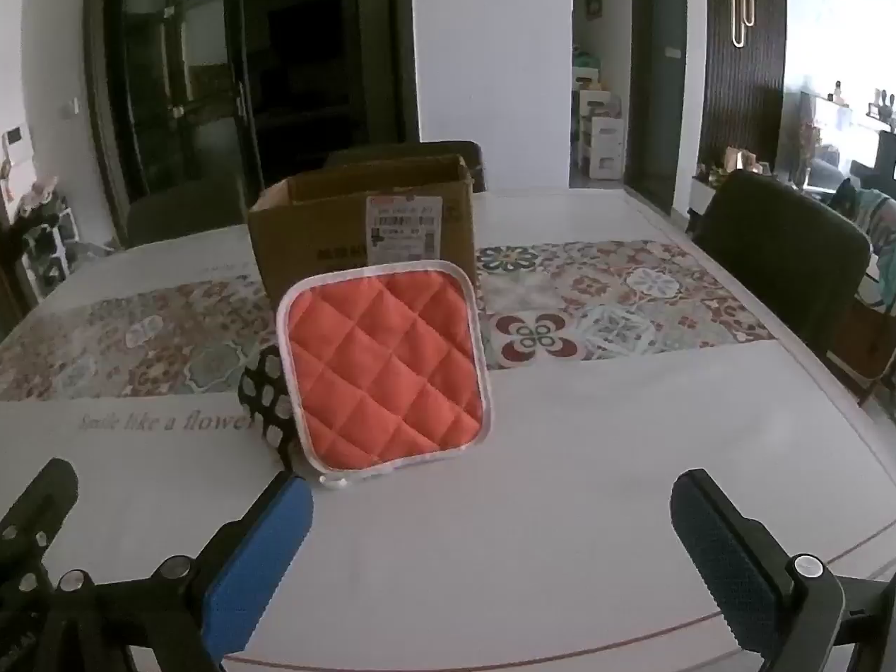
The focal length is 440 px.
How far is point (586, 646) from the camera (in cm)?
20.5
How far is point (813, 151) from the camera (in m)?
2.083
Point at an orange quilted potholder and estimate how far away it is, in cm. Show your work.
Position in the image: (379, 348)
Endpoints: (368, 267), (400, 464)
Size in pixels = √((400 − 368)² + (464 − 267)²) = 200 px
Actual size ≈ 14.7 cm
Distance = focal length × actual size / size in pixels = 440 × 14.7 / 200 = 32.3 cm
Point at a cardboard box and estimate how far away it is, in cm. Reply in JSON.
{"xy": [309, 224], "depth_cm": 39.5}
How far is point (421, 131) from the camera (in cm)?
151.9
